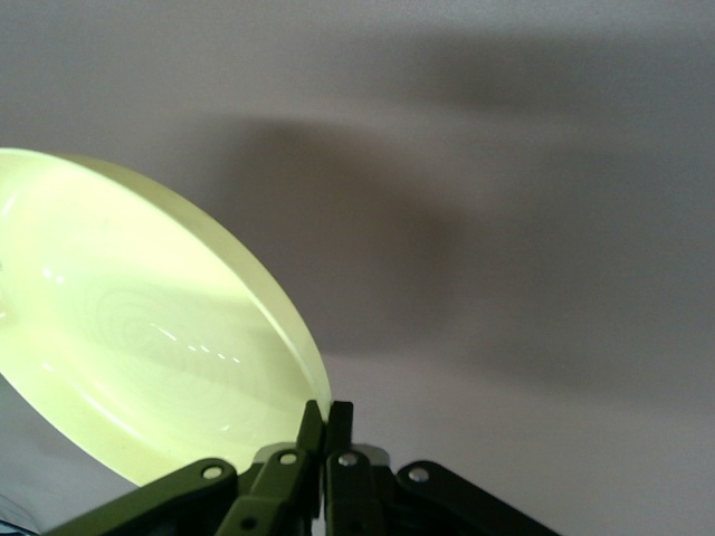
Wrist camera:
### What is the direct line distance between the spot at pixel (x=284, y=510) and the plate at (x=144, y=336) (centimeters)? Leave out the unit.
12.0

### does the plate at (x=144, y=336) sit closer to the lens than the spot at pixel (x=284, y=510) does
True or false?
False

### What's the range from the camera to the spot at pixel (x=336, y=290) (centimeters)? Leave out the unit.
33.5

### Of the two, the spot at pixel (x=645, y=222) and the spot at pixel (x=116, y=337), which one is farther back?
spot at pixel (x=645, y=222)

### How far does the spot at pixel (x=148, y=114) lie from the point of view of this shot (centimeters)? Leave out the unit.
30.4

